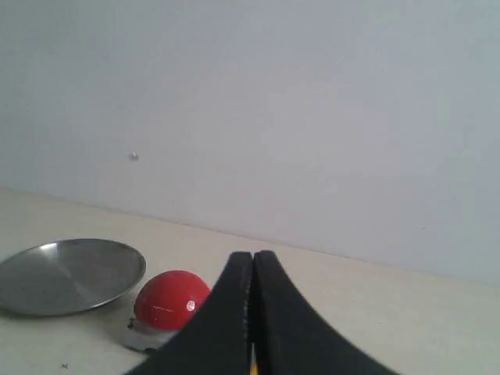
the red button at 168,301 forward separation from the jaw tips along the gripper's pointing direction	9.9 inches
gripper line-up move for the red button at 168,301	left 3.5 inches / down 8.2 inches
